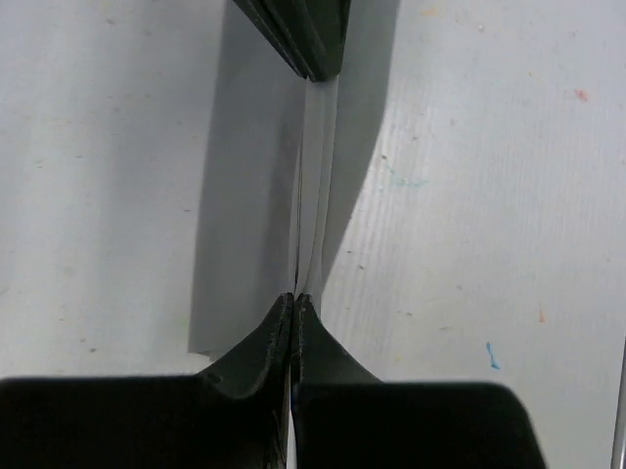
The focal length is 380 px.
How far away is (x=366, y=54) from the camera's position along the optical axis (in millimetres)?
205

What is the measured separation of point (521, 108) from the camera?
216 mm

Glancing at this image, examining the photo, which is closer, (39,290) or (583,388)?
(39,290)

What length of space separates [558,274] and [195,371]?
0.207 meters

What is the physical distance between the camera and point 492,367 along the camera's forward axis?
210 mm

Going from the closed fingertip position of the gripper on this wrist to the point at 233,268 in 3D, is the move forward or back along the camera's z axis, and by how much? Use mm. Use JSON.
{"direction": "forward", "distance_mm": 46}

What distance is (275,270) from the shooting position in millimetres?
196

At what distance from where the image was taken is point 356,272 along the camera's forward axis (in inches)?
7.95

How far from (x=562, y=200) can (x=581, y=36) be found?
98 mm

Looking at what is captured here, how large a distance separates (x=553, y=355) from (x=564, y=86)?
0.156 metres

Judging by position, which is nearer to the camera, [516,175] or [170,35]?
[170,35]

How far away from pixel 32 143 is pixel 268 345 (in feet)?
0.562

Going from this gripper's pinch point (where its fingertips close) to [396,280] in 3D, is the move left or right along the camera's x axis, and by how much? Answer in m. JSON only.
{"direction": "right", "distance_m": 0.050}

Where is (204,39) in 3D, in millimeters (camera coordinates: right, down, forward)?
(-59, -102, 195)

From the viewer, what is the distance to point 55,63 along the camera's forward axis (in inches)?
7.31

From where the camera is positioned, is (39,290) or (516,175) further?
(516,175)

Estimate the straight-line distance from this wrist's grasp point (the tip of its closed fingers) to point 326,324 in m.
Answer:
0.056

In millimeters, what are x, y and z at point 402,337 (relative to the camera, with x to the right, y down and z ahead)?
(45, 54, 204)

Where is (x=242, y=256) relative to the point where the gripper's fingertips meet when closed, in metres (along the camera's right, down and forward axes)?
(-0.031, -0.015, 0.046)

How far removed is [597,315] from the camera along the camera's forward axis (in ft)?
0.717

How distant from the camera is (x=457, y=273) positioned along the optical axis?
20.9 cm

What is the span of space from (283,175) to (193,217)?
50mm

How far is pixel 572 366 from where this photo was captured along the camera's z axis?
216mm

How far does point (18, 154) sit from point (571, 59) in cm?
30.3

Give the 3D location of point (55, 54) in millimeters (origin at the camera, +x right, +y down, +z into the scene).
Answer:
(-130, -91, 186)
